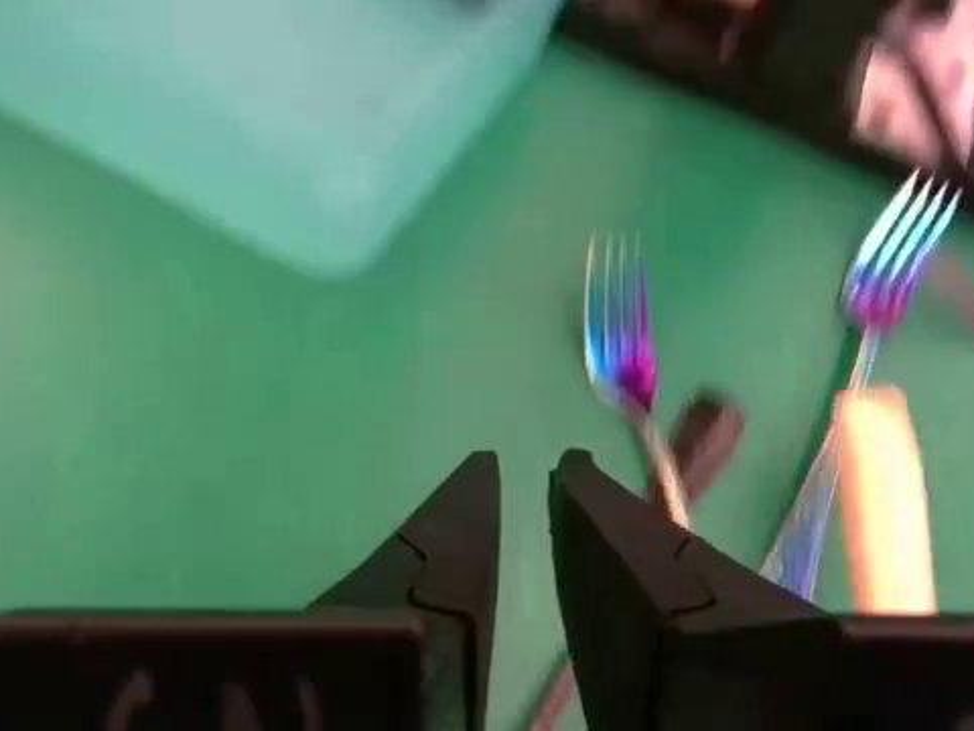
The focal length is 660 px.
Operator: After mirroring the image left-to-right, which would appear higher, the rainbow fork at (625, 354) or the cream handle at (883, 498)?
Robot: The rainbow fork.
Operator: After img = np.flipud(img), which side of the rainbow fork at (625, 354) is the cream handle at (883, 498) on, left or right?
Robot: Right.
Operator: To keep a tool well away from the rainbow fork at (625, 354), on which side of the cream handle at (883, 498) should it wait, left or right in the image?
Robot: Right.
